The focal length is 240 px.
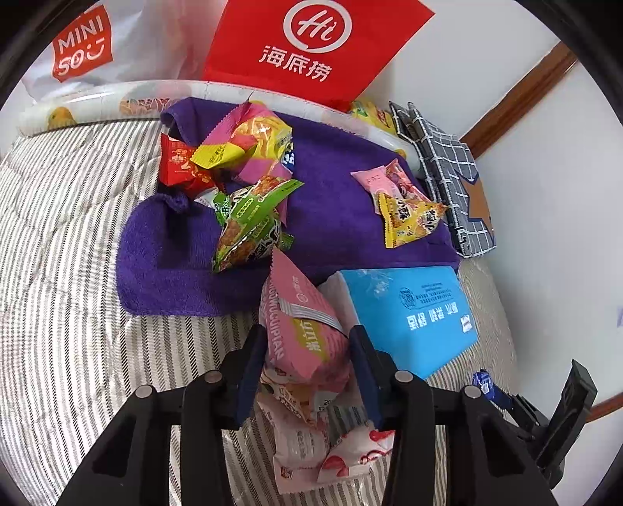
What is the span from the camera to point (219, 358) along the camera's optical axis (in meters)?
0.141

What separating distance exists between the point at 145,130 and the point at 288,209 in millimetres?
189

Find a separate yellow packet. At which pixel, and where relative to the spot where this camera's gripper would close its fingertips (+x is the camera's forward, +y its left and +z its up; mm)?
(409, 222), offset (122, -116, 90)

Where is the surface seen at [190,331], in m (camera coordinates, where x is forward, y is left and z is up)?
(0.139, 0.077, -0.040)

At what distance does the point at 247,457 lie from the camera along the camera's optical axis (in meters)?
0.116

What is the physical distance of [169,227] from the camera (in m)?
0.134

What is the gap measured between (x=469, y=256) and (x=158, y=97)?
1.574ft

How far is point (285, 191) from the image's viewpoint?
13.0 cm

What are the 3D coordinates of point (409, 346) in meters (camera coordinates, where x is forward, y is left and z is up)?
(0.138, -0.065, -0.049)

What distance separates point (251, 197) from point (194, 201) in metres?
0.070

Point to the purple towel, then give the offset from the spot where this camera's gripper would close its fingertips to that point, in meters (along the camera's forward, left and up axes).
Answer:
(335, 218), offset (0.111, -0.028, 0.089)

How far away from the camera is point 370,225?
0.264m

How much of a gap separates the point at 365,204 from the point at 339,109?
0.560 ft

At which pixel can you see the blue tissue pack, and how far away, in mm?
(412, 311), 151 mm

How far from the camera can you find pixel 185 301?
0.127m

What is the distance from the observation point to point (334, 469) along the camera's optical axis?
11.3 cm

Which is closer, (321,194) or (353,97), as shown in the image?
(321,194)

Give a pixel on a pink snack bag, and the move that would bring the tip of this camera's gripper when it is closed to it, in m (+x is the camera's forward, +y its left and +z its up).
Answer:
(301, 327), offset (-0.028, 0.002, 0.010)

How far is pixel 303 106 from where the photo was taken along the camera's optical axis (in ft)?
0.807

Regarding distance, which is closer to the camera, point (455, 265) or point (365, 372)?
point (365, 372)
